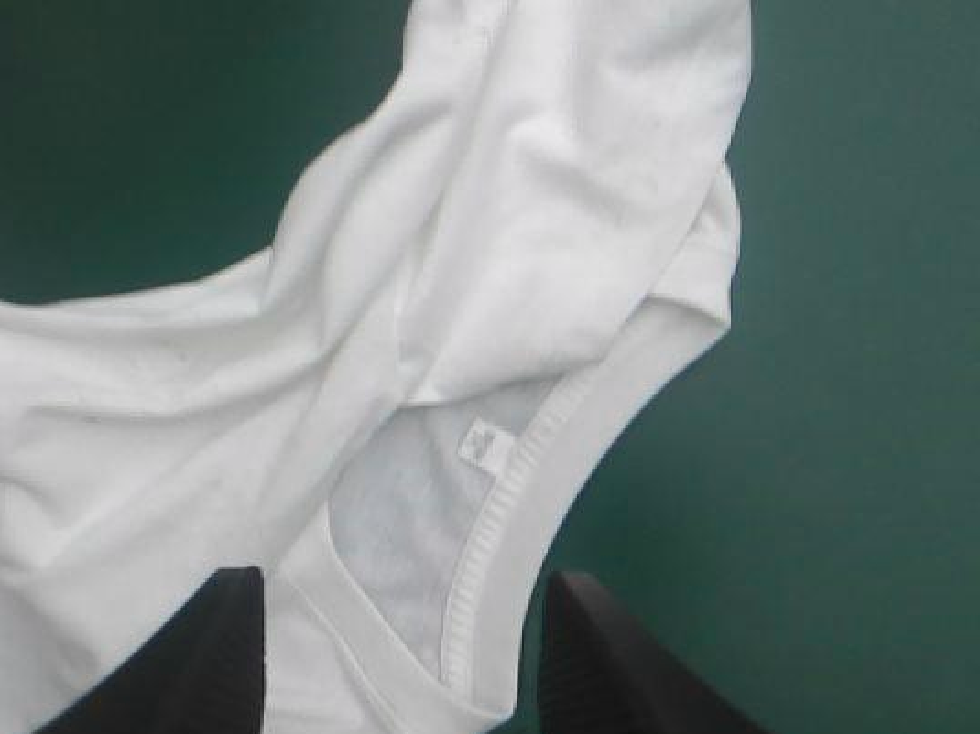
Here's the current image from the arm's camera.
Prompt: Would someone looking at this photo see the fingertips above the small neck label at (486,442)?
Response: No.

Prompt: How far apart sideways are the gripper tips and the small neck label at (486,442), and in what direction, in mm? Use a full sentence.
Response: The left/right gap between the gripper fingers and the small neck label at (486,442) measures 31 mm to the right.

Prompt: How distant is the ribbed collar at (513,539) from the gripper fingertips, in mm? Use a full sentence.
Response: The distance separating the ribbed collar at (513,539) from the fingertips is 186 mm.

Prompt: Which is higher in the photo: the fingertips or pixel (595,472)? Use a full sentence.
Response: Pixel (595,472) is higher in the photo.

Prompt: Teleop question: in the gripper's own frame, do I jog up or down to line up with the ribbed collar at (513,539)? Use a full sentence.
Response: In the gripper's frame, the vertical direction toward the ribbed collar at (513,539) is down.

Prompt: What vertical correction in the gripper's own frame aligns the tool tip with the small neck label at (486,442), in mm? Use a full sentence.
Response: In gripper coordinates, the vertical correction needed to align with the small neck label at (486,442) is 50 mm down.

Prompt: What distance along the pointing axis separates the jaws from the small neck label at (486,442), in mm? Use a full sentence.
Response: The fingertips would draw even with the small neck label at (486,442) after a forward move of 180 mm.

